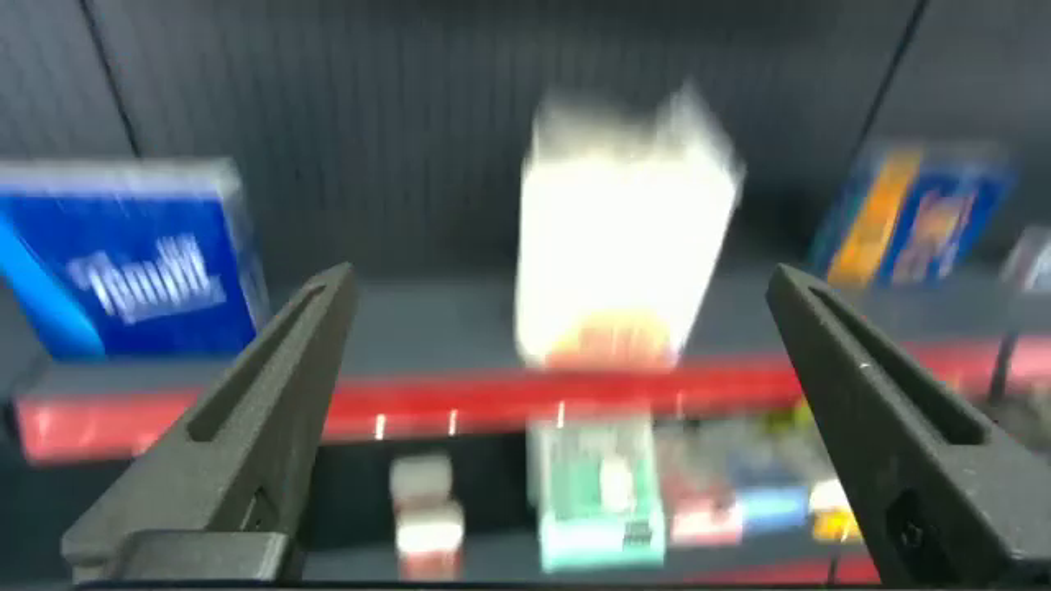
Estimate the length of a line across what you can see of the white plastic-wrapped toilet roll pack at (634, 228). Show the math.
Actual size ~ 14.9 cm
Edge pixels: (521, 223), (723, 233)
Size in pixels = sqrt((723 - 521)**2 + (233 - 223)**2) = 202 px
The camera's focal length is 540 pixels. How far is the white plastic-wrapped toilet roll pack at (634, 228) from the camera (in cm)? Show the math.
Depth = focal length * actual size / size in pixels = 540 * 14.9 / 202 = 39.8 cm
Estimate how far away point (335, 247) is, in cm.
58.5
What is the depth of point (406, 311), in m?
0.505
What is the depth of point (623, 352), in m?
0.459
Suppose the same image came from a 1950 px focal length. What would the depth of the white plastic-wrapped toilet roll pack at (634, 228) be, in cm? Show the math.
Depth = focal length * actual size / size in pixels = 1950 * 14.9 / 202 = 143.8 cm
